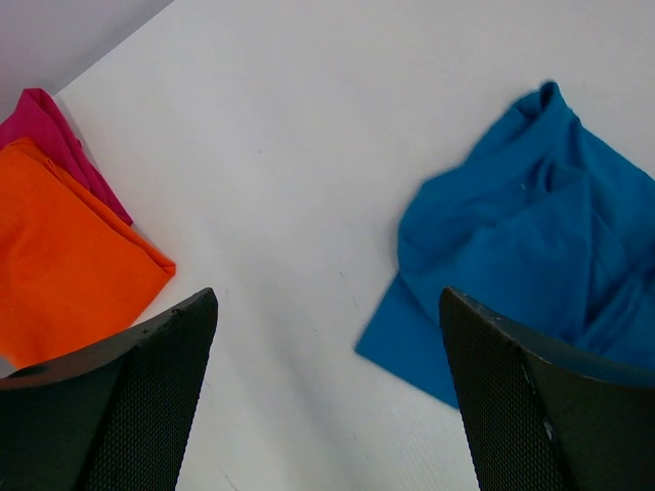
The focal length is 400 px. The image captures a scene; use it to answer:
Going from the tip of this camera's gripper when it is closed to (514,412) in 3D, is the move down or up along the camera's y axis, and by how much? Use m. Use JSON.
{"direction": "down", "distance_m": 0.019}

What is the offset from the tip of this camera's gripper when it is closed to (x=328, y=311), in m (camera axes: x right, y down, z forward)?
(-0.001, 0.040, 0.220)

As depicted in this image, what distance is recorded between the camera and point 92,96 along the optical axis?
46.1cm

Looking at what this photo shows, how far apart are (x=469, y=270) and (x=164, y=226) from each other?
30.7 centimetres

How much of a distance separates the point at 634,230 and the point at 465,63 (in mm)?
206

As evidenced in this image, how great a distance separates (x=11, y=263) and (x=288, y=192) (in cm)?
27.3

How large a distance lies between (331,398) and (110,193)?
1.045 ft

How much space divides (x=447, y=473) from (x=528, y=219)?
22.4 cm

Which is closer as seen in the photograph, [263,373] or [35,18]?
[263,373]

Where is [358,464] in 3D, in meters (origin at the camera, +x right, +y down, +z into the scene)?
(0.024, 0.188, 0.345)

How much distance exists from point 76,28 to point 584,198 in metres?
0.543

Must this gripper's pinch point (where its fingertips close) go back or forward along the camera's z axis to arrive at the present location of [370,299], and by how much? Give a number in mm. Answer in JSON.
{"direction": "forward", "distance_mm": 213}

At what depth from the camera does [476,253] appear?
34.7cm

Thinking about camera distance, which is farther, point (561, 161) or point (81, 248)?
point (81, 248)

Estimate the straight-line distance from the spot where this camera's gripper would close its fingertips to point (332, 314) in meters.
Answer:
0.223

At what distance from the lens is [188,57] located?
440mm

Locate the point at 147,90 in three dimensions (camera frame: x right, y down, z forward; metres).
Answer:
(-0.206, -0.178, 0.446)

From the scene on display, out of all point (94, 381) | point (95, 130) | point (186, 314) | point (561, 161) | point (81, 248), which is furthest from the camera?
point (95, 130)

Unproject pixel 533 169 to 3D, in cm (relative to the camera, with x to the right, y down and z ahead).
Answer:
(17.6, -6.9, 34.6)

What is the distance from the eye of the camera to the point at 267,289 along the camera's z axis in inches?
15.16

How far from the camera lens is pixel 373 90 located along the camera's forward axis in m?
0.389

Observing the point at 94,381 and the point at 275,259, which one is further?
the point at 275,259

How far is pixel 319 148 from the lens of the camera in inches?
15.46

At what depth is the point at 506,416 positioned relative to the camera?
93 millimetres

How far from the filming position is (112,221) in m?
0.395

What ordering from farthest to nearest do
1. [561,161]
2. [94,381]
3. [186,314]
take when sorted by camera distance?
[561,161] > [186,314] > [94,381]

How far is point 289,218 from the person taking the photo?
390 mm
